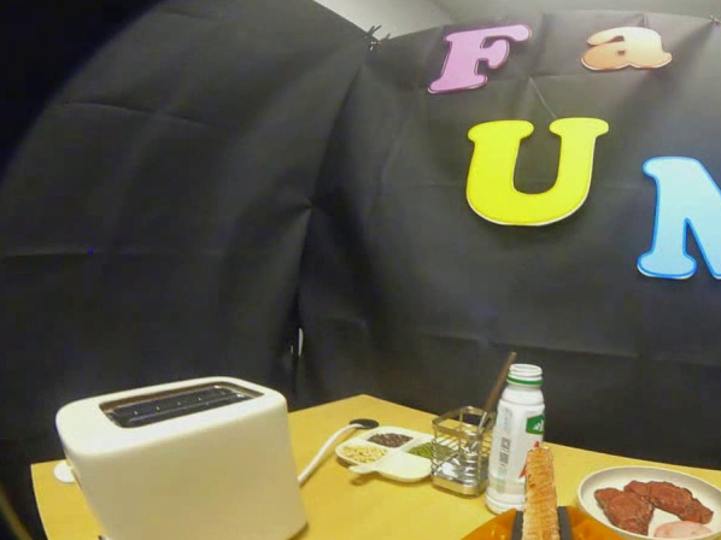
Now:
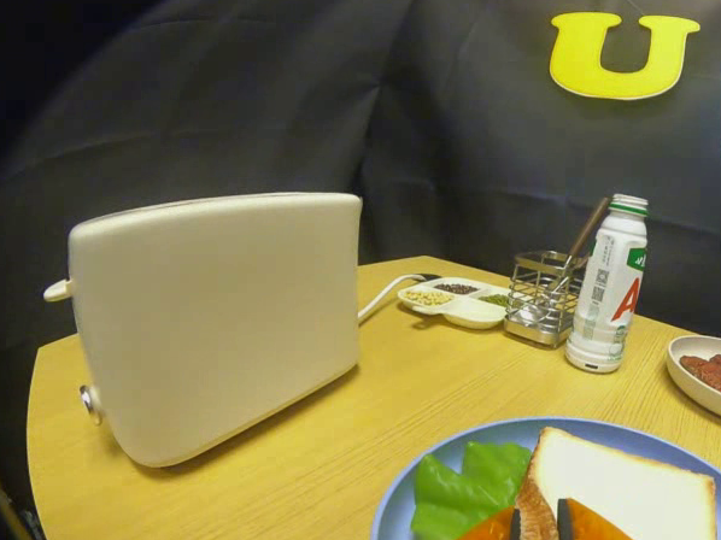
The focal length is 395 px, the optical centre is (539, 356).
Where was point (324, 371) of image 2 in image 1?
[282, 533]
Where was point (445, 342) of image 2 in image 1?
[380, 497]
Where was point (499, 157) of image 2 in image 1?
[424, 292]
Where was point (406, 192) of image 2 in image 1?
[342, 329]
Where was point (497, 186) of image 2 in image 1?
[423, 321]
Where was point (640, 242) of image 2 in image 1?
[537, 410]
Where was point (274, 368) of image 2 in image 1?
[243, 537]
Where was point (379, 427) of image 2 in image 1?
out of view
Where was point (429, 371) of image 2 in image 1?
[368, 527]
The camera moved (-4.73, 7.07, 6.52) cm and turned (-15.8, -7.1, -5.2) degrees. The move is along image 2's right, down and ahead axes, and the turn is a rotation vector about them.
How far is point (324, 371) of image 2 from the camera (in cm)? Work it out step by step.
Match in image 1: (282, 533)
Lens distortion: too large to triangulate
Depth by eye: about 27.4 cm
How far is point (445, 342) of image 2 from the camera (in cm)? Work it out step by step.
Match in image 1: (380, 497)
Lens distortion: too large to triangulate
Depth by eye: about 41.7 cm
